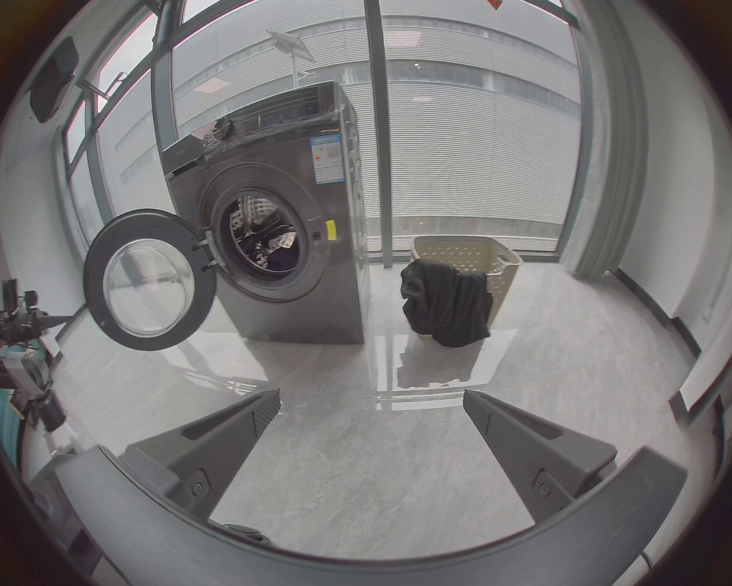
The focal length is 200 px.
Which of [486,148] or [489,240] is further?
[486,148]

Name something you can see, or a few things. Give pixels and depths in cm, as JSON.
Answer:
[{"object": "black garment", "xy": [447, 300], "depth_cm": 58.8}, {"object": "basket", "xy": [477, 256], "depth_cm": 80.0}]

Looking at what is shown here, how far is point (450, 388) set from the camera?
0.608 m

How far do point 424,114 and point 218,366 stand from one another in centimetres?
168.6

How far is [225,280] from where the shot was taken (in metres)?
0.642

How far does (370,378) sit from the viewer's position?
678 mm

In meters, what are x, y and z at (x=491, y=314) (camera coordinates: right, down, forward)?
(0.496, 0.088, 0.695)

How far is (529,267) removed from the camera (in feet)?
3.935

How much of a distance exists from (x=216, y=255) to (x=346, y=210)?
48.9 centimetres

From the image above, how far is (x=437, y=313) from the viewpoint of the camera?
61.2cm

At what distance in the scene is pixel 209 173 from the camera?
411 millimetres

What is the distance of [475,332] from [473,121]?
3.960 feet

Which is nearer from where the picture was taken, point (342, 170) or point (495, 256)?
point (342, 170)

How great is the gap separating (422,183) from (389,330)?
923 mm

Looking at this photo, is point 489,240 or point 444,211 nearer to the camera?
point 489,240

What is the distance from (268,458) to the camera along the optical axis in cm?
45.2

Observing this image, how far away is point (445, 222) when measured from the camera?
125.8cm

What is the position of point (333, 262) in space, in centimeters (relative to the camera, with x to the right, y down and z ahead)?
(-9.3, -8.6, 56.6)
